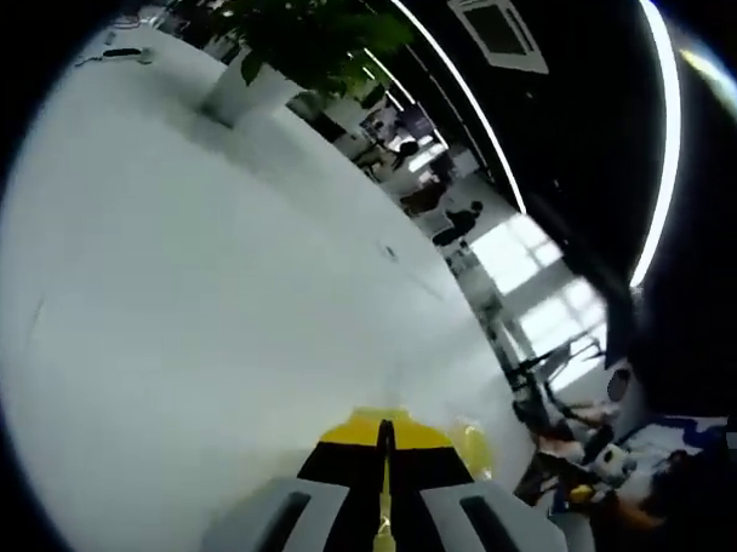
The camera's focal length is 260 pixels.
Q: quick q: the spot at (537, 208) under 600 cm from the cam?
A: Yes
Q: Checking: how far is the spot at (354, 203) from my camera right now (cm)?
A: Roughly 61.1 cm
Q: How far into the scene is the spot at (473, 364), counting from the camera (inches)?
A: Roughly 23.8 in
